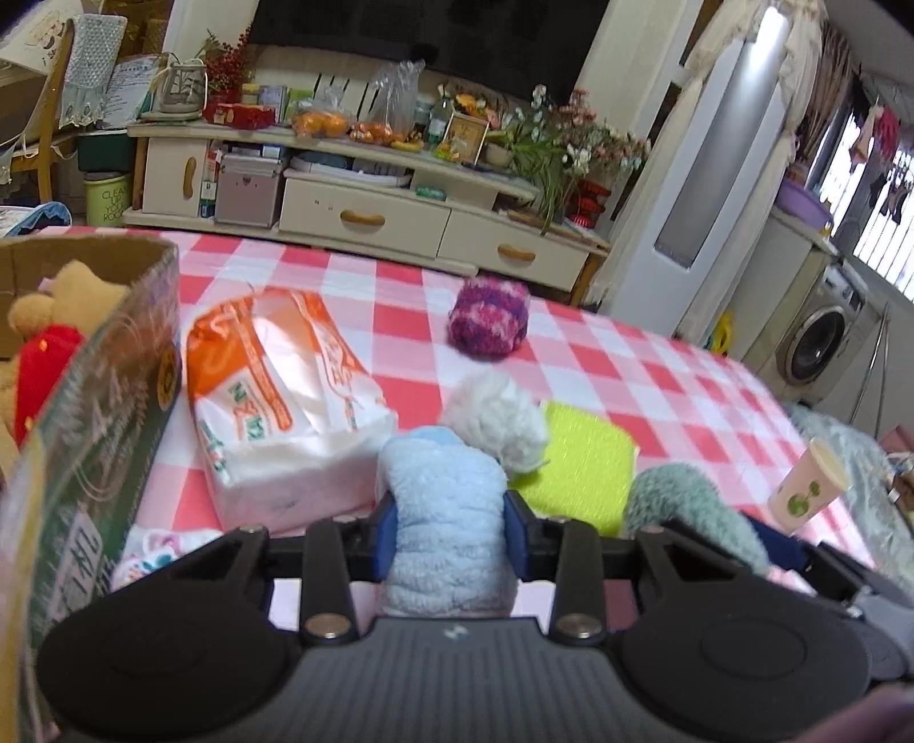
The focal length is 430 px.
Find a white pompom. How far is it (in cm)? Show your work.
Pixel: (493, 414)
Endpoints: (457, 386), (544, 452)
Size in the image = sqrt((544 - 457)^2 + (452 - 386)^2) = 109 px
Physical size ≈ 6.4 cm
Distance from the camera = focal length * physical size / size in the image = 430 * 6.4 / 109 = 25.2 cm
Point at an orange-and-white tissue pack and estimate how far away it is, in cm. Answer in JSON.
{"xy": [280, 394], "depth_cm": 17.0}
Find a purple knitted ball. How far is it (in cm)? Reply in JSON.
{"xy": [486, 322], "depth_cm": 34.7}
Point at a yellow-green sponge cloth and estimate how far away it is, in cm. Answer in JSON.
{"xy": [577, 463], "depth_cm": 27.4}
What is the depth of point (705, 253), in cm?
124.5
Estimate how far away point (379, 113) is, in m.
1.091
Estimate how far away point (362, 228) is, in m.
1.230
